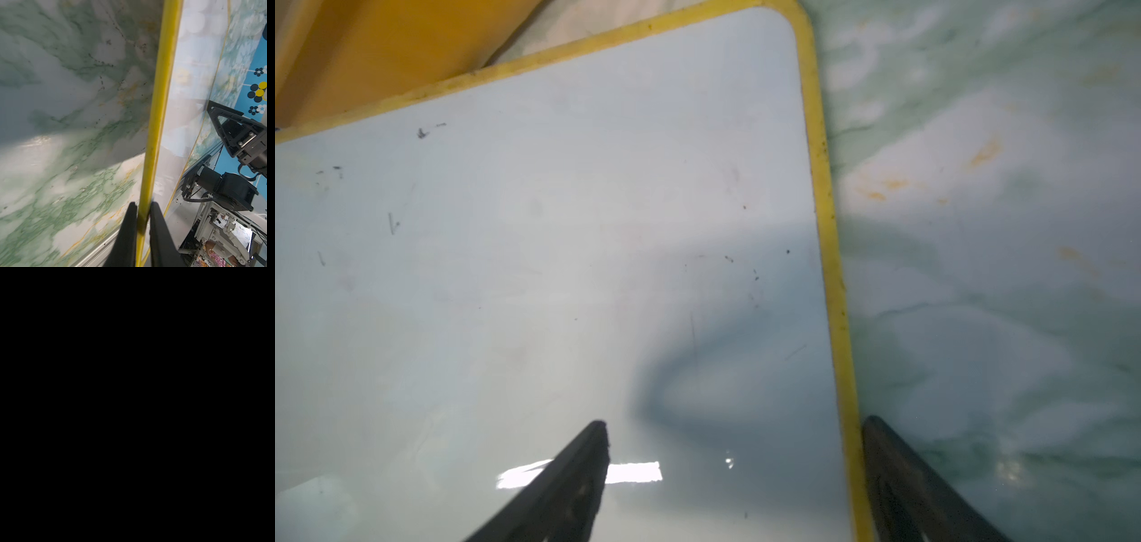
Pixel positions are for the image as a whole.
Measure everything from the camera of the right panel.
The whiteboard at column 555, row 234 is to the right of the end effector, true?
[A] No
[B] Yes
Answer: A
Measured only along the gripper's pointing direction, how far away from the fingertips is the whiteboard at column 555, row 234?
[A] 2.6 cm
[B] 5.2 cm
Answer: B
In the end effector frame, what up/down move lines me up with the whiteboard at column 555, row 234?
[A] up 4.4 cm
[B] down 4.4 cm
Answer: A
